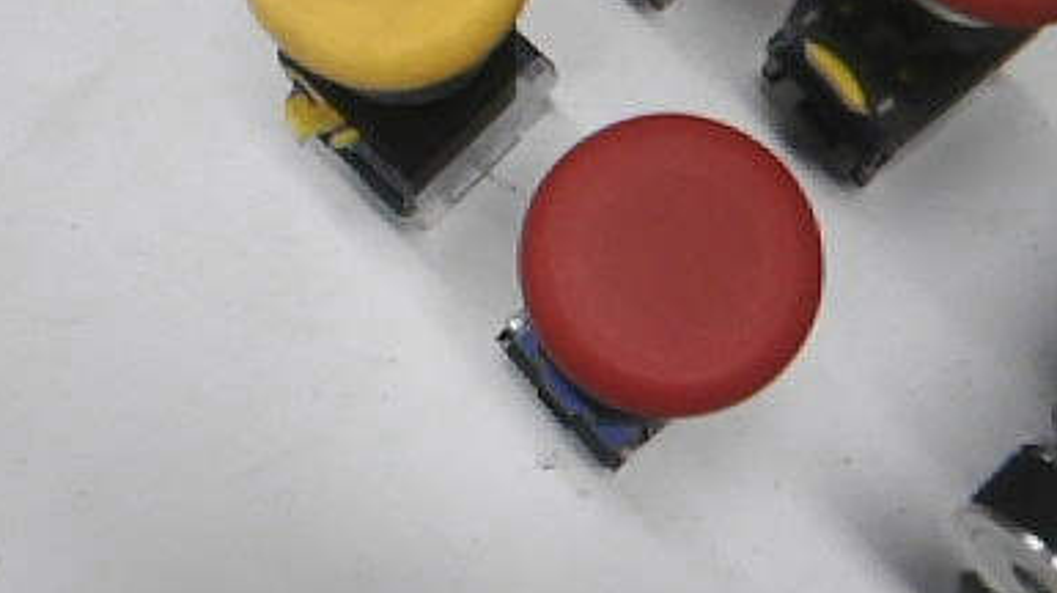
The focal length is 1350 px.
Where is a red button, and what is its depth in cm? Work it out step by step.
Position in the image: (668, 245)
Edge pixels: (520, 266), (822, 266)
Size in pixels = 822 - 520 = 302 px
Real size ~ 3.8 cm
Distance from the camera = focal length * real size / size in pixels = 1350 * 3.8 / 302 = 17.0 cm
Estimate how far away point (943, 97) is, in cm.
21.4
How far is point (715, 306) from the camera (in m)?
0.17
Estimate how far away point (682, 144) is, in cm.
17.0
